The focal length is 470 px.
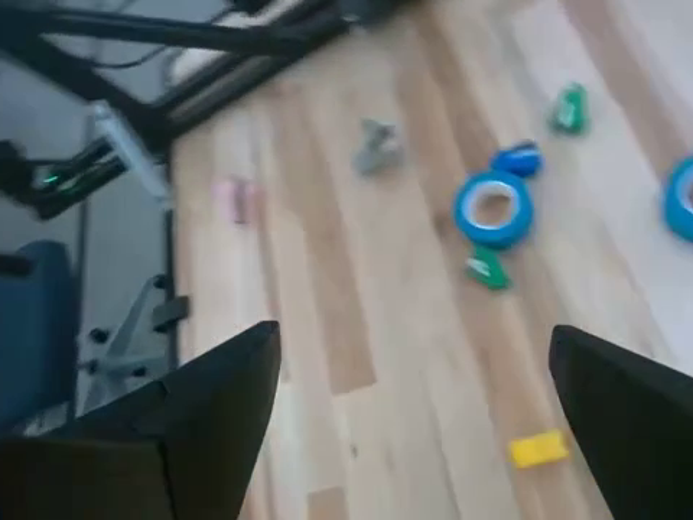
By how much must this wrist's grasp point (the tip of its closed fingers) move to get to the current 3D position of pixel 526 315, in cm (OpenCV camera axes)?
(12.4, 2.5, 25.0)

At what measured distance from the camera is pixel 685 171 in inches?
12.12

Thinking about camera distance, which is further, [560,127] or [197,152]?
[197,152]

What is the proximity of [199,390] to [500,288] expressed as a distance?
1.082 ft

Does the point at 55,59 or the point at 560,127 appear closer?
the point at 560,127

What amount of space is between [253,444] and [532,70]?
43.1cm

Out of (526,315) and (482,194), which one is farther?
(482,194)

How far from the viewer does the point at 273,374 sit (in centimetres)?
10.3

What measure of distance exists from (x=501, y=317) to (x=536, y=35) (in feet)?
0.88

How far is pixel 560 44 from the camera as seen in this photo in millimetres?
411

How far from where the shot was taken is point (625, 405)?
3.03 inches

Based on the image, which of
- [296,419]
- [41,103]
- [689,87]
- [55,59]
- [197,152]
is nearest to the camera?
[689,87]

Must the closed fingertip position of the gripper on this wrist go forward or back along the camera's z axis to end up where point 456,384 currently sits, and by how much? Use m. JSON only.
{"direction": "forward", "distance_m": 0.262}

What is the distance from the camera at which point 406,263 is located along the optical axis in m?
0.43

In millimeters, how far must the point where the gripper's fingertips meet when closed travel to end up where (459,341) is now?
285

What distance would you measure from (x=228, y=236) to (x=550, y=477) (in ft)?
1.34

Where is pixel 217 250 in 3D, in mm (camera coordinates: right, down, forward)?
(-150, -11, 557)

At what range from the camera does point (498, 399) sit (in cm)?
35.1

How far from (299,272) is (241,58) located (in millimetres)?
314

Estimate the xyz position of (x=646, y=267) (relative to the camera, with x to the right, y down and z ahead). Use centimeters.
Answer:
(21.7, 0.6, 32.5)

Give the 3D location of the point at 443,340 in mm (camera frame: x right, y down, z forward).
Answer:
(81, 67, 387)

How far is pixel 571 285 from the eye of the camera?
34.8 centimetres

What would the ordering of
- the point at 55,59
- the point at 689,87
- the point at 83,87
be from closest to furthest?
1. the point at 689,87
2. the point at 55,59
3. the point at 83,87

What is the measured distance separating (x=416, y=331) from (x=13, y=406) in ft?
4.03

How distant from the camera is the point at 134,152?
607 millimetres

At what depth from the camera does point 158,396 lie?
7.0 centimetres

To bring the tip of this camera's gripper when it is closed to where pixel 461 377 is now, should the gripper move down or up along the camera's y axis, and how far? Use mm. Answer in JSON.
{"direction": "down", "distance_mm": 75}
